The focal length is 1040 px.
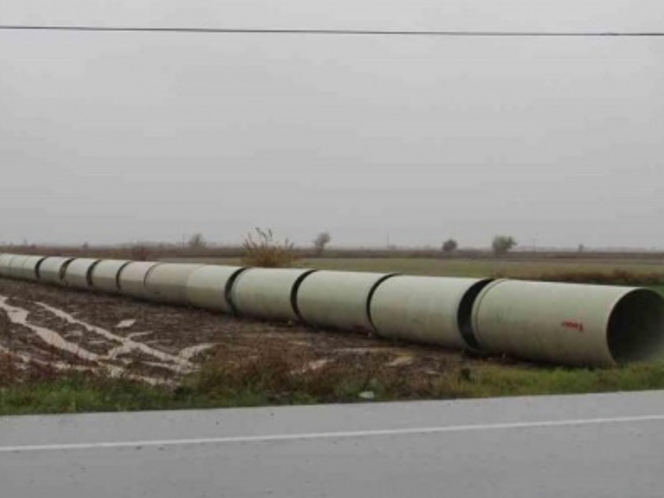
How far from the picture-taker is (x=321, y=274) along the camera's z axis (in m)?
24.6

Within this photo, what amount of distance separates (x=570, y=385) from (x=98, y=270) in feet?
97.1

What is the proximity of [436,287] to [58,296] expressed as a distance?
71.5 ft

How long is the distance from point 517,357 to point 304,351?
142 inches

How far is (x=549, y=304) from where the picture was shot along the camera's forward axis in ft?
55.1

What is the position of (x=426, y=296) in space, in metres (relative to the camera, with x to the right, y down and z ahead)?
(1.74, 0.88, 19.59)

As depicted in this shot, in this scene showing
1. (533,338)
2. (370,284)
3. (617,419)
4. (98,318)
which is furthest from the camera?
(98,318)

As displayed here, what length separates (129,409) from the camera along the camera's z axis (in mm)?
10915

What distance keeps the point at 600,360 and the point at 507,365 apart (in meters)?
1.83

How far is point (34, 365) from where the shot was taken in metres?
15.0

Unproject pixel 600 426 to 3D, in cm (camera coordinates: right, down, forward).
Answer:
(255, 169, 1024)

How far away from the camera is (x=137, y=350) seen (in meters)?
18.9

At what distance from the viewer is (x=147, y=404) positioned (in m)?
11.2

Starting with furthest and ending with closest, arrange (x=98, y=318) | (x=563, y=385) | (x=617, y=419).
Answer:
(x=98, y=318) > (x=563, y=385) > (x=617, y=419)

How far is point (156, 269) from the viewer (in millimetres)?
34194

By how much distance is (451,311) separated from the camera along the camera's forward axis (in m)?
18.6

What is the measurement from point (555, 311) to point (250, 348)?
17.3 ft

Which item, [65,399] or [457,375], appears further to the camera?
[457,375]

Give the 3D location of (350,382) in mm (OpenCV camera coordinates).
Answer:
(221, 1630, 12818)

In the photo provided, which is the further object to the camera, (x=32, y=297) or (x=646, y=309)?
(x=32, y=297)

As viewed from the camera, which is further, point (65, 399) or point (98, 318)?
point (98, 318)

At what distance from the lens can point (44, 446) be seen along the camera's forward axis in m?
8.57

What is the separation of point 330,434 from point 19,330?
15.1 m
